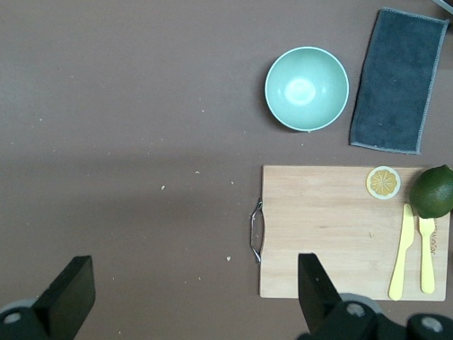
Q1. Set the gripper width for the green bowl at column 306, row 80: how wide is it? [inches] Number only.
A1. 5.1

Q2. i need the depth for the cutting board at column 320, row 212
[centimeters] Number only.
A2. 60.3

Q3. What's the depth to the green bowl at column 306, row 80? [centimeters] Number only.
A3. 58.8

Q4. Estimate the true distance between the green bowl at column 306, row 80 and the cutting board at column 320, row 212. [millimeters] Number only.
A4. 229

